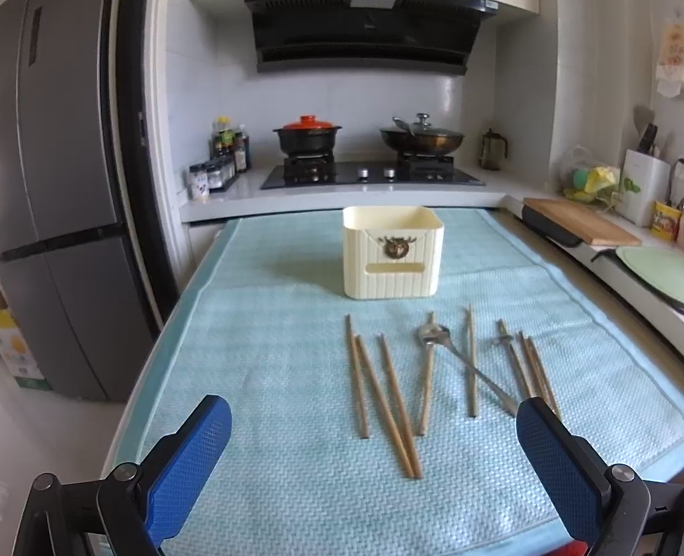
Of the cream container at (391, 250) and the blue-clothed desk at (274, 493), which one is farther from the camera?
cream container
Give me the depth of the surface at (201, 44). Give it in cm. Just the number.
97
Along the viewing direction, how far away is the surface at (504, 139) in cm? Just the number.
128
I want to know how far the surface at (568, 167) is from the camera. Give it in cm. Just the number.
98
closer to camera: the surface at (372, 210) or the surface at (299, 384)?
surface at (299, 384)
